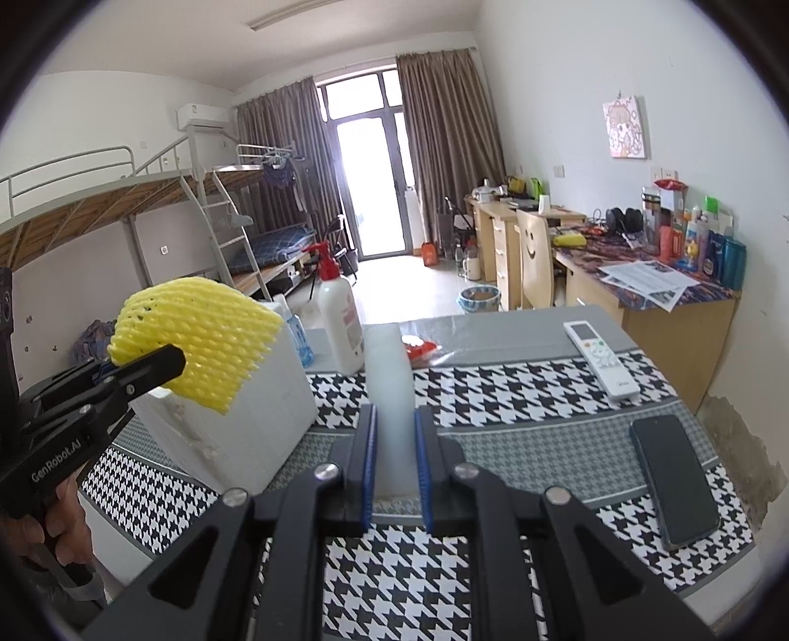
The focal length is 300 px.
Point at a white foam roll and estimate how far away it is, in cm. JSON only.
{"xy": [387, 366], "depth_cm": 14.9}
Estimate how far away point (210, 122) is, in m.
2.449
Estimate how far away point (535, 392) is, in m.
0.353
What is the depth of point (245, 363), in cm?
15.7
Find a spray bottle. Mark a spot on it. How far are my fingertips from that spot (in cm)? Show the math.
Where the fingertips would meet: pixel (397, 419), depth ≈ 12.9 cm
Spray bottle: pixel (335, 295), depth ≈ 40.8 cm
Forward = object depth - fingertip depth = 40.8 - 12.9 = 27.9 cm
Right of the fingertips ≈ -8.2 cm
Down from the fingertips ≈ -9.3 cm
Straight-line distance = √(forward² + right² + down²) = √(27.9² + (-8.2)² + (-9.3)²) = 30.5 cm
